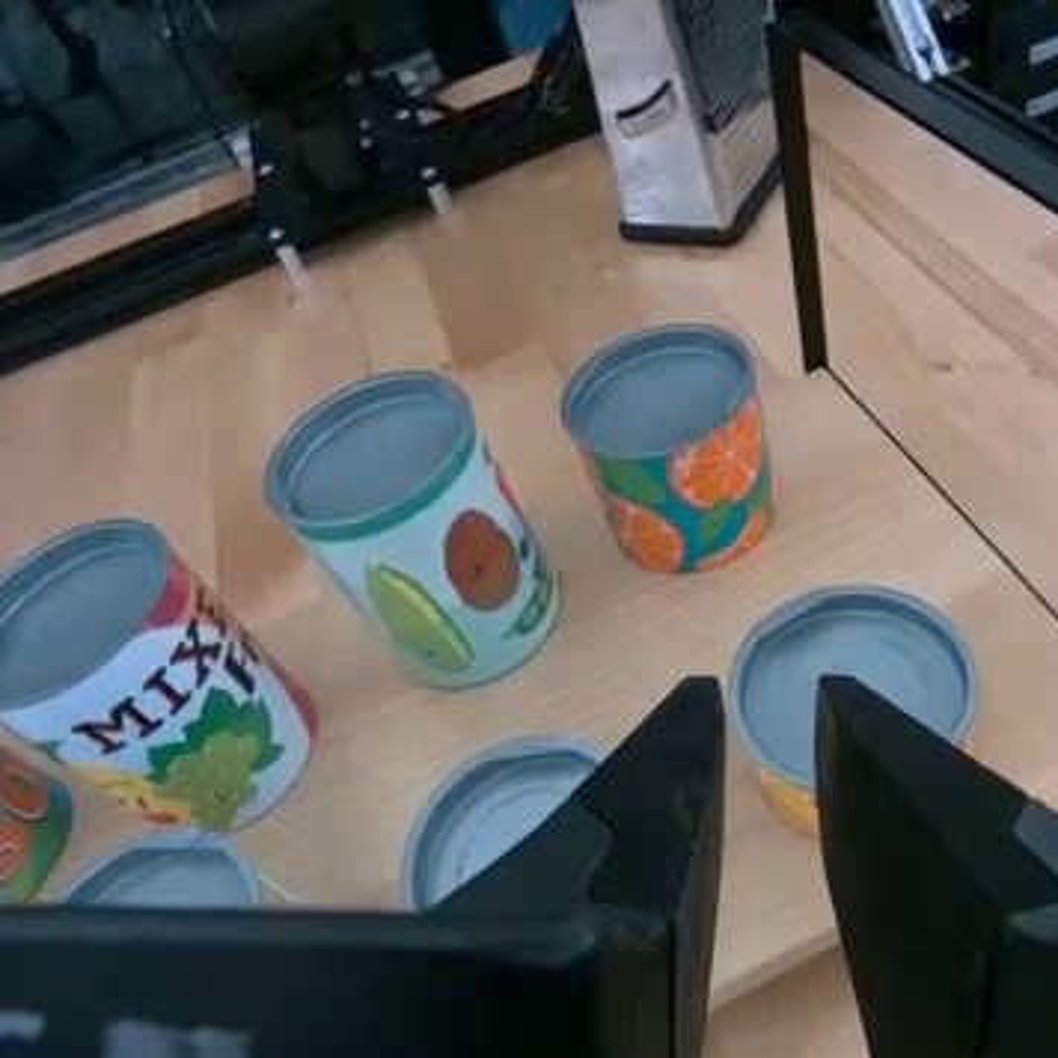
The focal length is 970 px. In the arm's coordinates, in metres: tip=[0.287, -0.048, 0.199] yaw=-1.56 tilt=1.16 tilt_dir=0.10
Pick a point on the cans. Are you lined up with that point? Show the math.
Cans: pixel (414, 533)
Spot straight below the gripper: below the picture
Gap right in the picture ≈ -0.101 m
Gap up in the picture ≈ 0.130 m
Picture right, in the arm's axes = (cos(yaw), sin(yaw)) = (cos(-1.56), sin(-1.56)) = (0.011, -1.000)
Picture up, in the arm's axes = (-sin(yaw), cos(yaw)) = (1.000, 0.011)
Move = gap right × picture right + gap up × picture up = -0.101 × (0.011, -1.000) + 0.130 × (1.000, 0.011) = (0.129, 0.102) m
New position = tip + move = (0.287, -0.048) + (0.129, 0.102) = (0.416, 0.054) m
Length of the move = √(0.129² + 0.102²) = 0.164 m
Lined up (within 0.02 m)? 0.164 ≥ 0.02, so no
